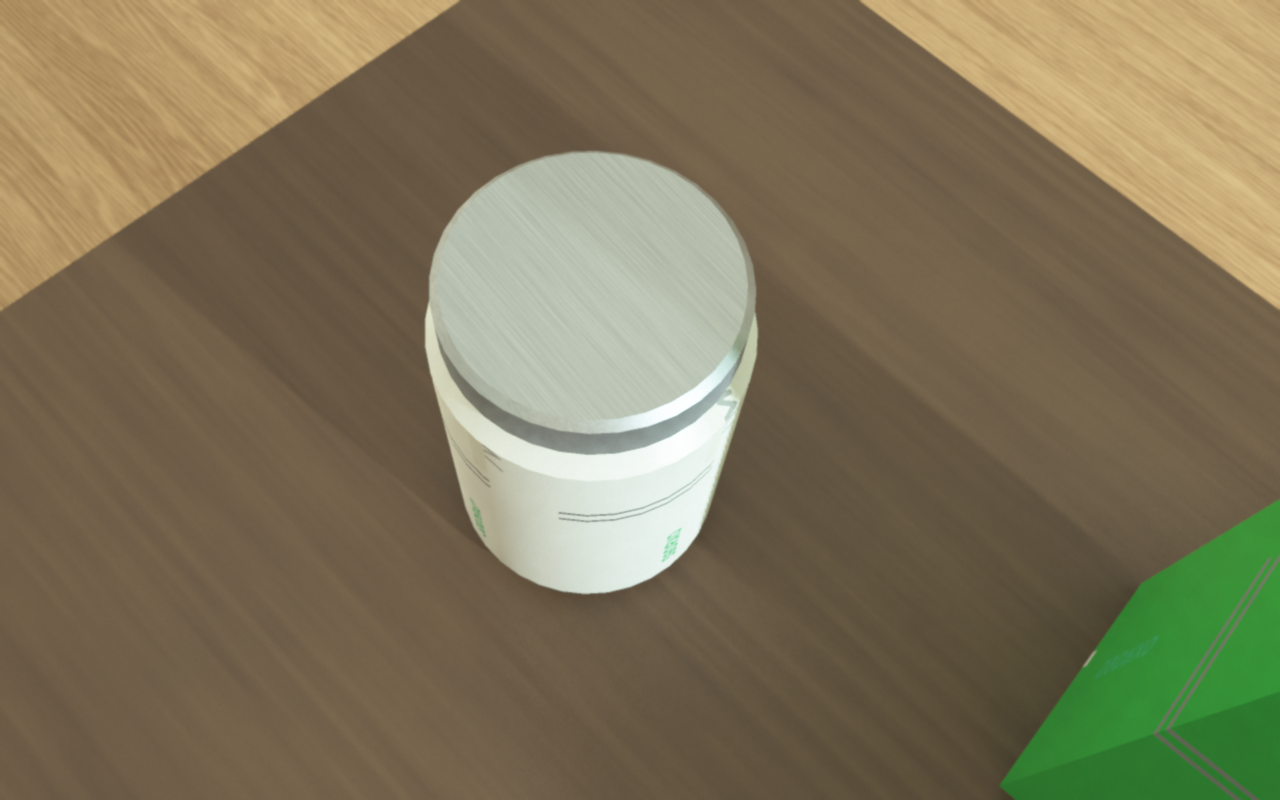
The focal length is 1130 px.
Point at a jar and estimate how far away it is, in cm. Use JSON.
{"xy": [590, 363], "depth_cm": 22.5}
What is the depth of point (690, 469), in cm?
25.1
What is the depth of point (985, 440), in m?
0.348
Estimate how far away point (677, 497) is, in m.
0.264
